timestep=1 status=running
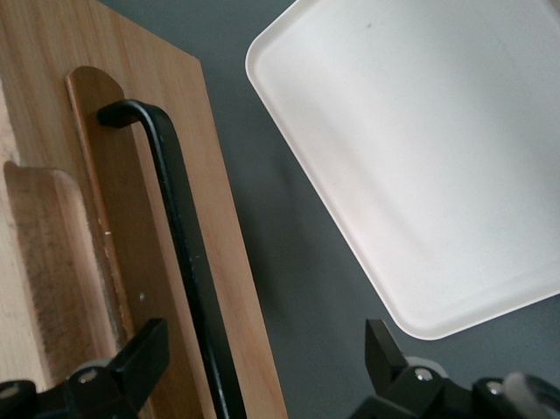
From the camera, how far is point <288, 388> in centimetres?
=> 42.9 cm
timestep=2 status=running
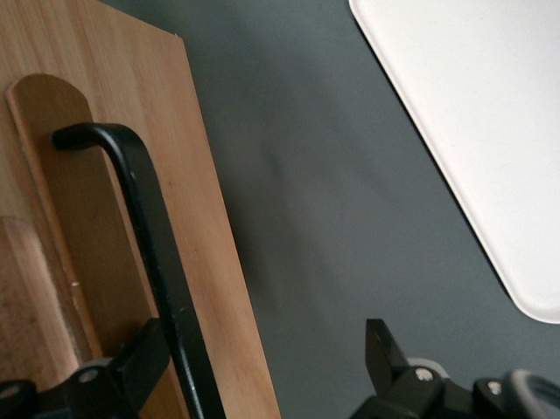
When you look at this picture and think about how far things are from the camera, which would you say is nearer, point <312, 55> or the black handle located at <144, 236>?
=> The black handle located at <144, 236>
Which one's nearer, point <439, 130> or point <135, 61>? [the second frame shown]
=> Point <135, 61>
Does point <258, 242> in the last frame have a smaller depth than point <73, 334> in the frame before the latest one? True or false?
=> False
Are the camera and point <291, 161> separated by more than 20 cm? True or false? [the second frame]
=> True
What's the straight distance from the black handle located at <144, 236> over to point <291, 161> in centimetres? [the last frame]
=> 27.4 cm
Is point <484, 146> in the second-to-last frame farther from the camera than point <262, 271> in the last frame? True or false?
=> False
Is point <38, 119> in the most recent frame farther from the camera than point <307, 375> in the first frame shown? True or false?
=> False
